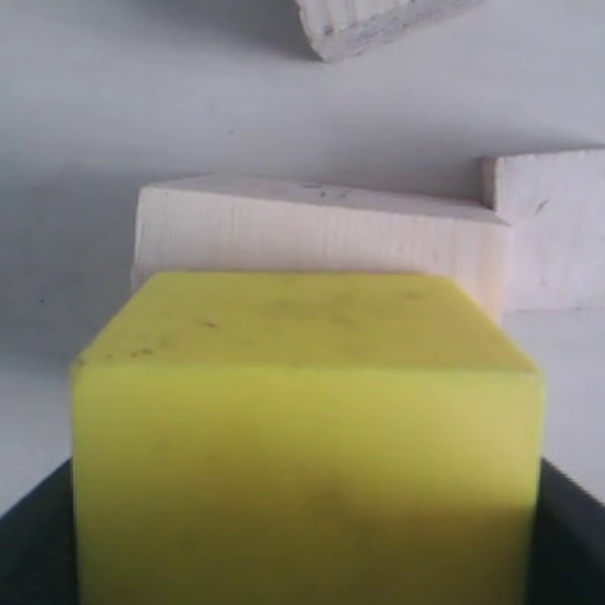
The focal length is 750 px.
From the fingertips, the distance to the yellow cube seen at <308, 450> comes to 1.1 in.
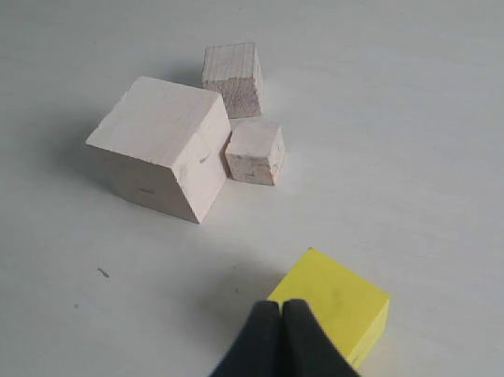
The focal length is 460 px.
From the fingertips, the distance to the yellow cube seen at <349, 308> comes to 6.4 in.
